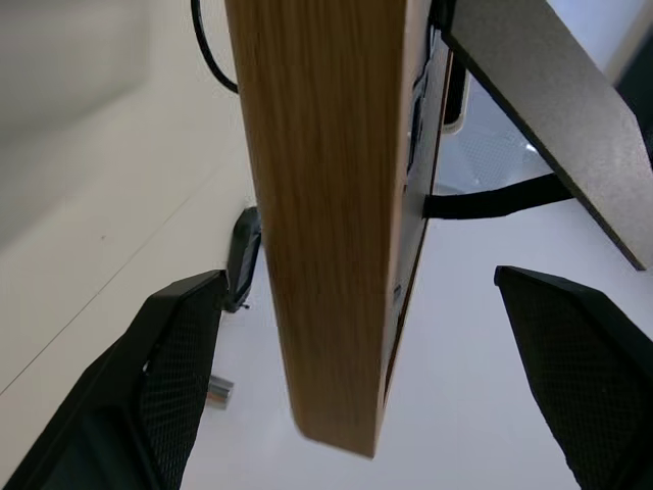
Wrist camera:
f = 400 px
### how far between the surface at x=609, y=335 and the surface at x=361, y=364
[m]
The Euclidean distance from the surface at x=609, y=335 to the surface at x=361, y=364 measures 0.054 m.

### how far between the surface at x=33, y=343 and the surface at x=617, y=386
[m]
The Euclidean distance from the surface at x=33, y=343 to the surface at x=617, y=386 measures 0.288 m.

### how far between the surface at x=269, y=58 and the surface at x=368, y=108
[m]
The Euclidean distance from the surface at x=269, y=58 to the surface at x=368, y=108 measures 0.019 m.

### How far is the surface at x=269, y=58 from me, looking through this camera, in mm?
In camera coordinates, the surface at x=269, y=58 has a depth of 67 mm.

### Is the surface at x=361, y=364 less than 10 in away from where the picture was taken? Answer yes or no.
yes

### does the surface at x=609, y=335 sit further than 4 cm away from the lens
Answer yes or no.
yes

